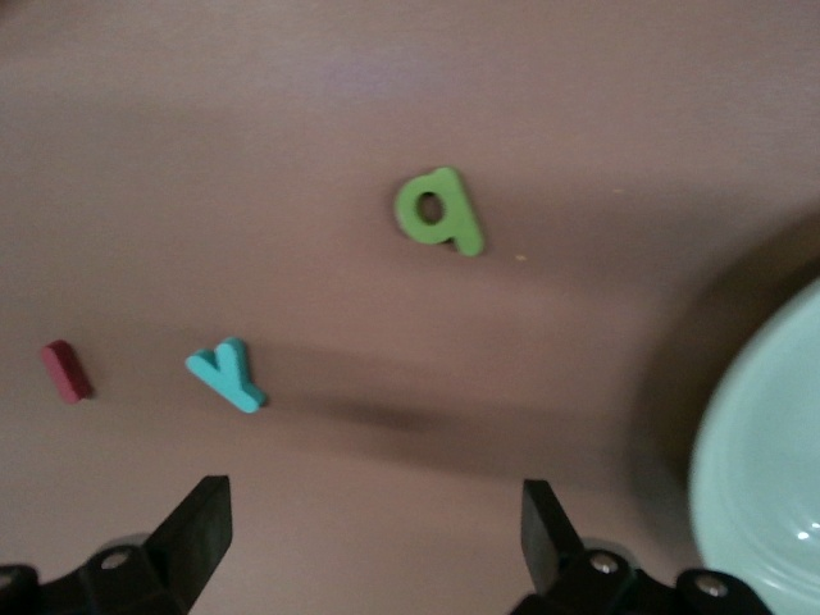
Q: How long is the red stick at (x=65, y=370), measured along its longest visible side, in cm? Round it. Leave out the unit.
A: 3
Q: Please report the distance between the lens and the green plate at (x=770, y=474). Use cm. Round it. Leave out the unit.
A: 19
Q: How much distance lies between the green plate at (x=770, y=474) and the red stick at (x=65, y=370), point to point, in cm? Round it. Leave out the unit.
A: 30
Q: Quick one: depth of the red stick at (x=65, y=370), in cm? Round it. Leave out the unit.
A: 21
